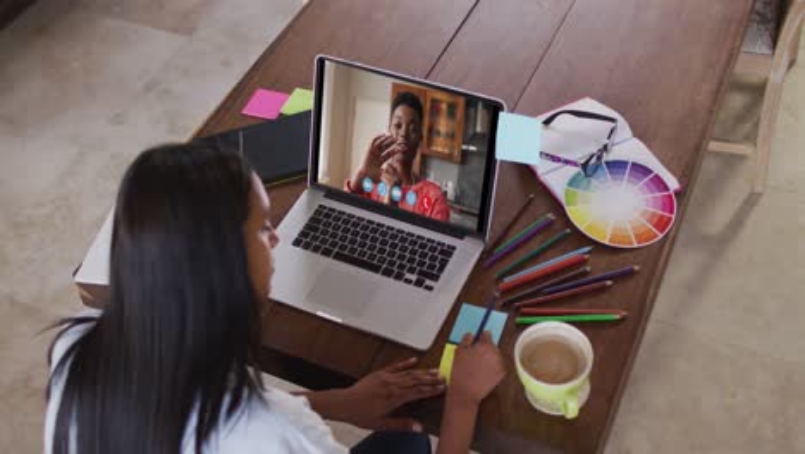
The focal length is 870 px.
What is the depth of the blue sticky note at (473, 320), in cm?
125.4
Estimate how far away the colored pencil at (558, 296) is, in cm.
127.6
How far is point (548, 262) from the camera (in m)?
1.315
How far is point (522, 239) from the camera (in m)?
1.349
